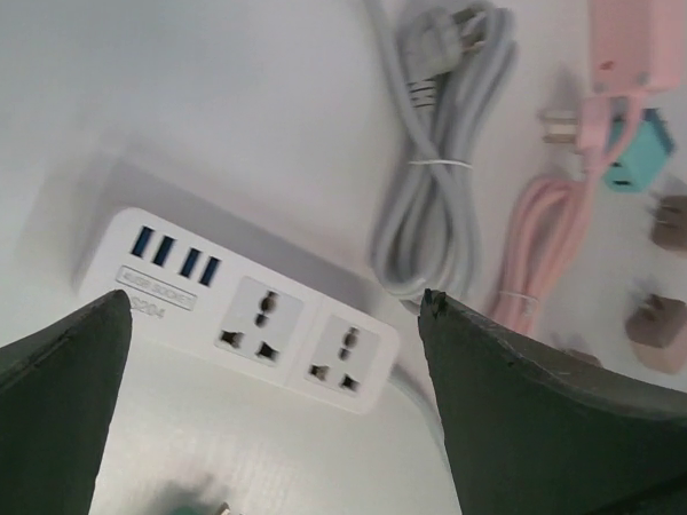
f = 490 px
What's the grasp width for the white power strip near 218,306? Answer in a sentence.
To fit around the white power strip near 218,306, the fingers should spread 4.8 centimetres.

